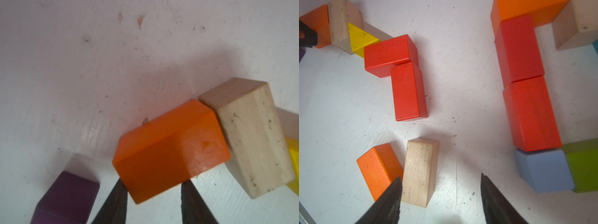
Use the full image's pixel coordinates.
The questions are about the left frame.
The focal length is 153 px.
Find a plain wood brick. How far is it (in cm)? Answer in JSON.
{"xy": [252, 139], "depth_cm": 8.2}
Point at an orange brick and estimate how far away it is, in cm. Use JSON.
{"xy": [169, 148], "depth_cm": 8.1}
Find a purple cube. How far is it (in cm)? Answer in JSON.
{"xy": [68, 198], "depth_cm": 9.5}
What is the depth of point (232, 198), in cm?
12.4
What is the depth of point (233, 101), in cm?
7.8
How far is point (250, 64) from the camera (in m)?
0.10
